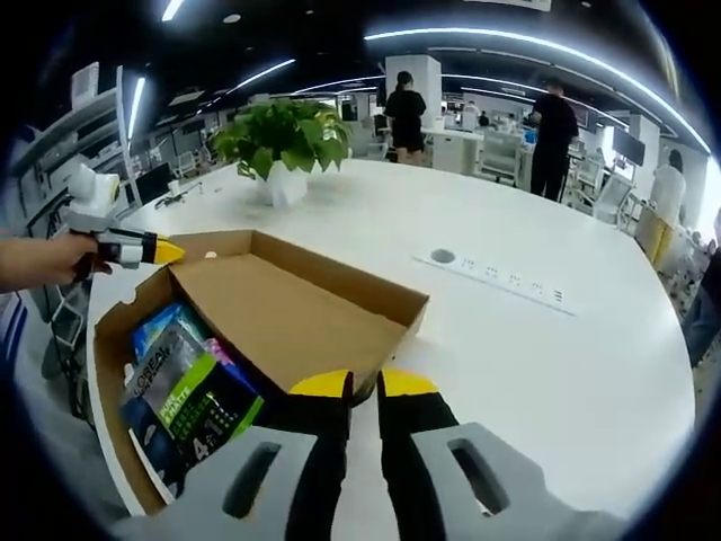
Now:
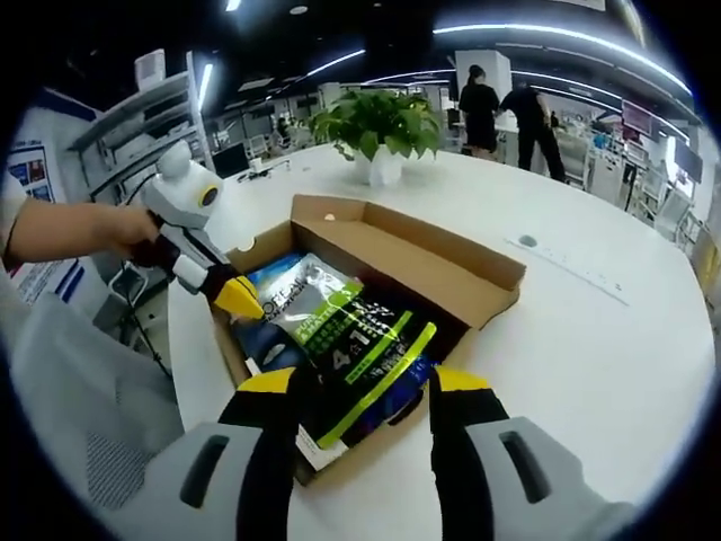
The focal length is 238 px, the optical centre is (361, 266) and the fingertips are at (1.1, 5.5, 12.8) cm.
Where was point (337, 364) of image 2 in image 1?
[199, 454]
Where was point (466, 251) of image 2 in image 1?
[358, 284]
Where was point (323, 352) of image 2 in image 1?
[185, 438]
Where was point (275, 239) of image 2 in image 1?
[155, 288]
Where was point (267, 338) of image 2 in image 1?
[142, 416]
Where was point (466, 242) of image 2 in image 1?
[357, 274]
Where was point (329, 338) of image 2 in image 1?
[187, 424]
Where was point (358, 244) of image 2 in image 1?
[235, 287]
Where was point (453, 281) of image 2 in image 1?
[340, 322]
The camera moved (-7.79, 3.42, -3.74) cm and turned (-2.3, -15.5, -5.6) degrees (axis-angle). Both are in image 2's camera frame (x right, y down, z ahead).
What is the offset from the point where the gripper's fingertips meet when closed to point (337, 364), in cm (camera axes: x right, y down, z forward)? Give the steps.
Match in image 1: (199, 454)
Lens distortion: too large to triangulate
Depth: about 16.2 cm
Right of the camera: about -1.7 cm
Down from the camera: about 7.1 cm
From the fingertips = (right, down, depth) - fingertips = (-1.7, 7.1, 16.2) - (1.1, 5.5, 12.8) = (-2.8, 1.6, 3.4) cm
Between the fingers? no
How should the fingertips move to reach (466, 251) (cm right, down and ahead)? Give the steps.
Match in image 1: (358, 284)
Lens distortion: too large to triangulate
Depth: about 29.6 cm
Right of the camera: about 14.2 cm
Down from the camera: about -2.0 cm
From the fingertips = (right, down, depth) - fingertips = (14.2, -2.0, 29.6) - (1.1, 5.5, 12.8) = (13.1, -7.5, 16.8) cm
Between the fingers? no
